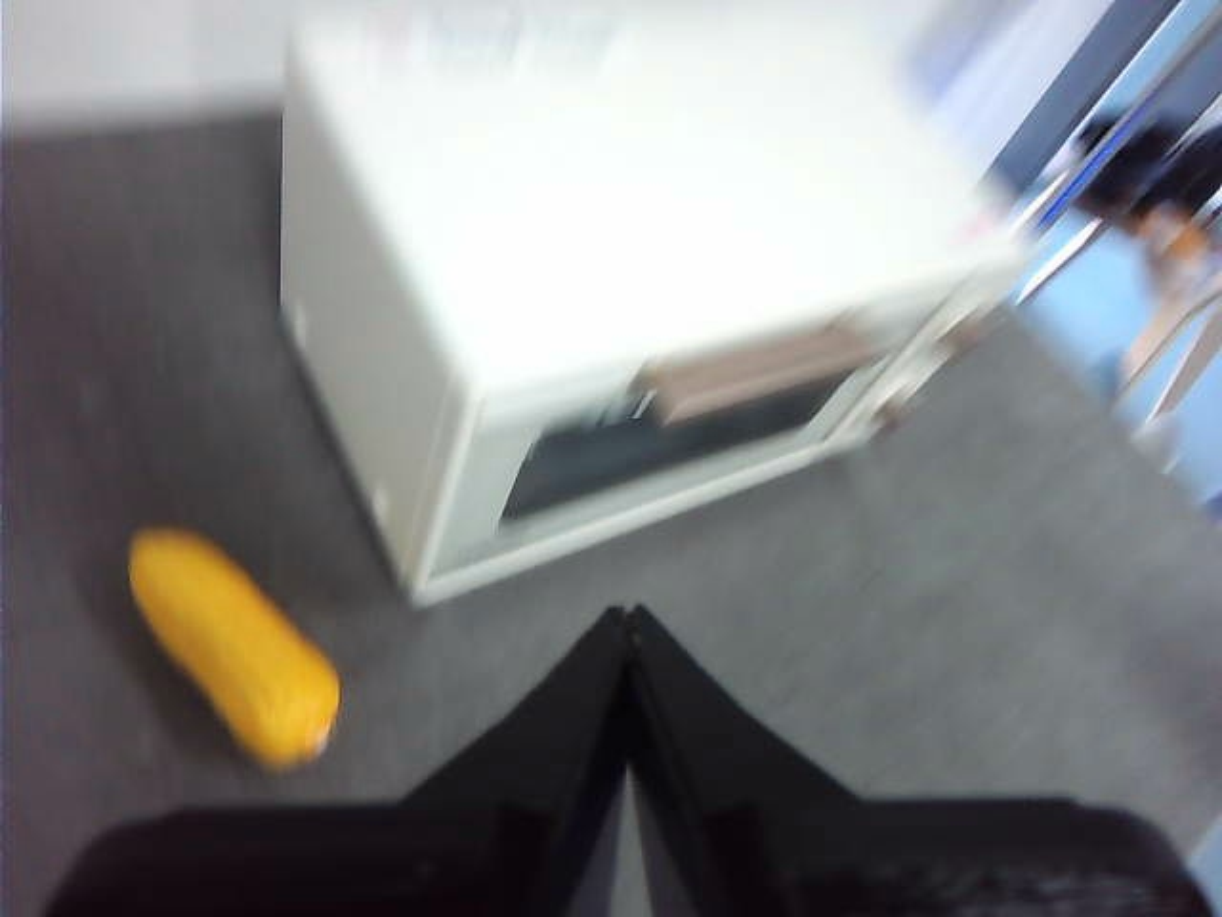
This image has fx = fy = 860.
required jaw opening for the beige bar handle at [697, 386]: 0.025 metres
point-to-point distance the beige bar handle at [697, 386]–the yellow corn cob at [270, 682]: 0.239 metres
